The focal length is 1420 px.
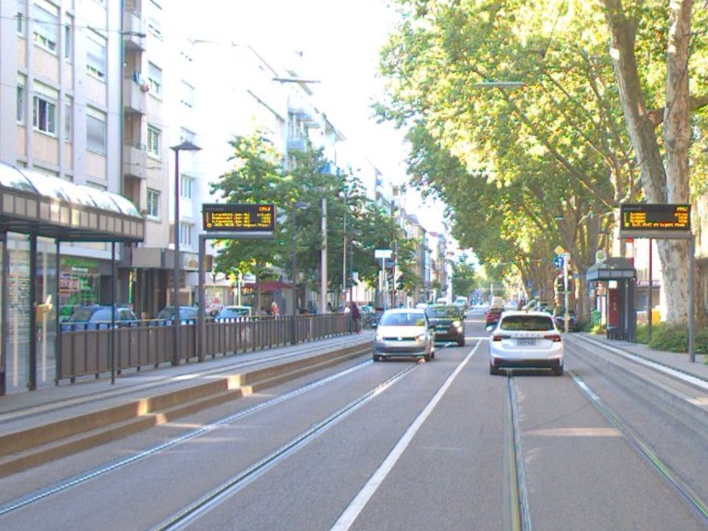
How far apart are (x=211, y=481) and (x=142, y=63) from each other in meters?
53.1

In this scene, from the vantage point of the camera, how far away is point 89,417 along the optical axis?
53.9 feet

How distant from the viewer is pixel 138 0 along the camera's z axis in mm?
64442

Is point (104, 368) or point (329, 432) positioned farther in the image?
point (104, 368)

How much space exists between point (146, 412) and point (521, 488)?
26.5 ft

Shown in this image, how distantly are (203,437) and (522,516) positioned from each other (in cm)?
739

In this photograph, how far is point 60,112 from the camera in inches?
2091

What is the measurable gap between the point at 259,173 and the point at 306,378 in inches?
1555

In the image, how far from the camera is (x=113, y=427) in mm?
16914

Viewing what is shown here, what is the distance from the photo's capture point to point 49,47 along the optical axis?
5226 cm

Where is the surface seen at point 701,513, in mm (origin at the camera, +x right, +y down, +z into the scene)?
(2612, 1790, 10462)

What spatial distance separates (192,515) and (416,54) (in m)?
56.5

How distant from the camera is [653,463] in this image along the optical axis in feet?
45.7

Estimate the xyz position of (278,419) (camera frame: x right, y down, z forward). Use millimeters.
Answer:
(-1040, 2045, 19981)

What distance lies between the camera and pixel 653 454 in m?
14.8

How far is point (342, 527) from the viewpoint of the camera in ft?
32.7

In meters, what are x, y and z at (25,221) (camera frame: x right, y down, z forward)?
(-3.99, -0.51, 18.11)

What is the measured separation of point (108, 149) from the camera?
194ft

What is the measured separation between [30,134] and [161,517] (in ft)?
133

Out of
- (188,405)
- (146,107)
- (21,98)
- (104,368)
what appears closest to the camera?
(188,405)

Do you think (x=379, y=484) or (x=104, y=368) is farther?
(x=104, y=368)

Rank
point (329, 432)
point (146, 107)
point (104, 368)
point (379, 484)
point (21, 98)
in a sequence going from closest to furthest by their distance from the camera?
point (379, 484)
point (329, 432)
point (104, 368)
point (21, 98)
point (146, 107)

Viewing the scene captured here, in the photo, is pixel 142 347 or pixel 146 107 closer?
pixel 142 347
